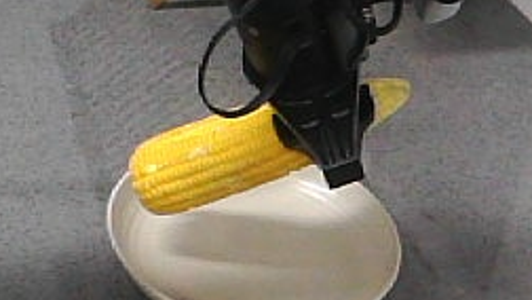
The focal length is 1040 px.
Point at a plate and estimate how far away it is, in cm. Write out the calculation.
Location: (288, 258)
Edges: (120, 261), (399, 249)
Span in the image = √((399 − 120)² + (261 − 249)²) = 279 px
Real span ≈ 18.3 cm
Distance from the camera = focal length × real span / span in the image = 1040 × 18.3 / 279 = 68.2 cm
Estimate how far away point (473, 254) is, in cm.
74.8
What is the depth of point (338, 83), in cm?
53.1
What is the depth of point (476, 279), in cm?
72.6
